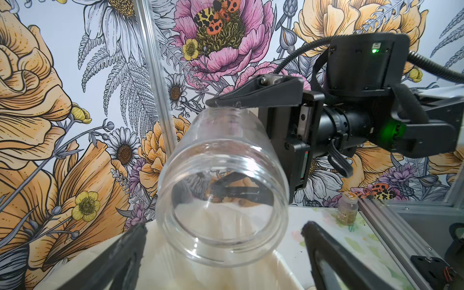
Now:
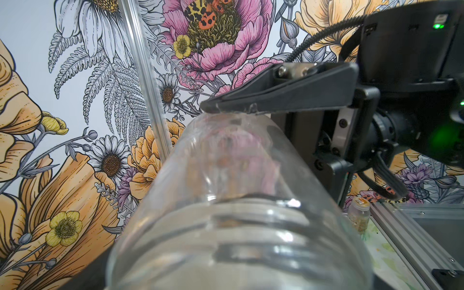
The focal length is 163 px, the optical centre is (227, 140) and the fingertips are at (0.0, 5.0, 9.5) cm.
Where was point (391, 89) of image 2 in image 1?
[348, 94]
